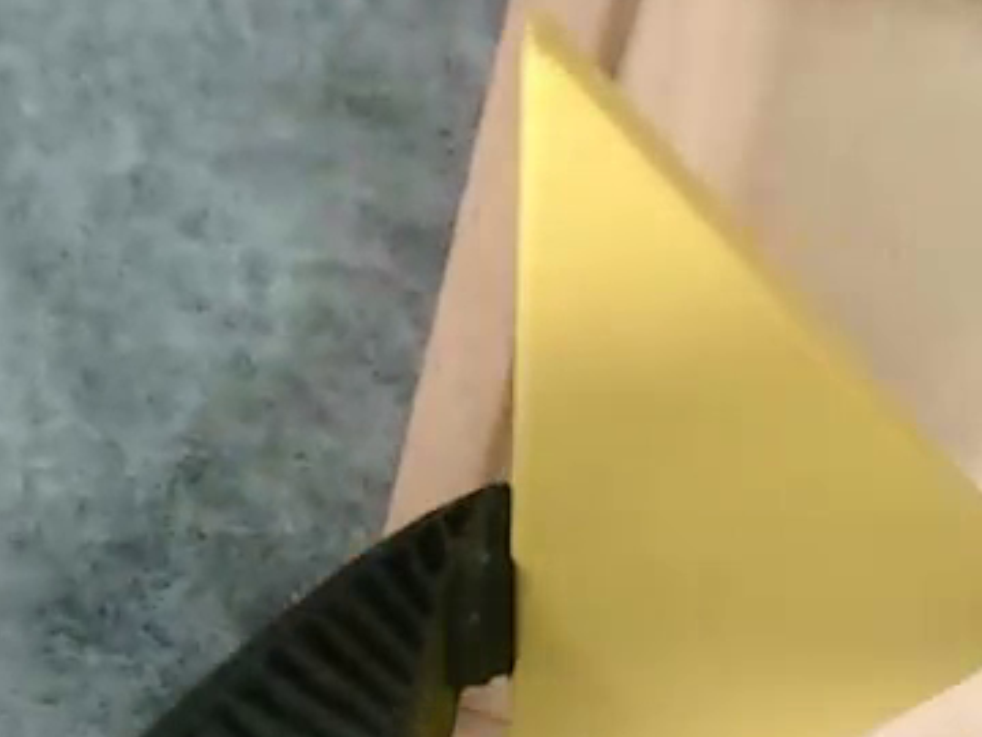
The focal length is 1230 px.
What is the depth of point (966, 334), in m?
0.143
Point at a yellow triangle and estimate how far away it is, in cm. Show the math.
Location: (759, 569)
Edge pixels: (513, 477), (968, 485)
Size in the image = sqrt((968 - 513)^2 + (485 - 477)^2) = 455 px
Real size: about 4.1 cm
Distance from the camera = focal length * real size / size in the image = 1230 * 4.1 / 455 = 11.1 cm
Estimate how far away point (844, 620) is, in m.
0.114
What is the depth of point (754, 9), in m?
0.134
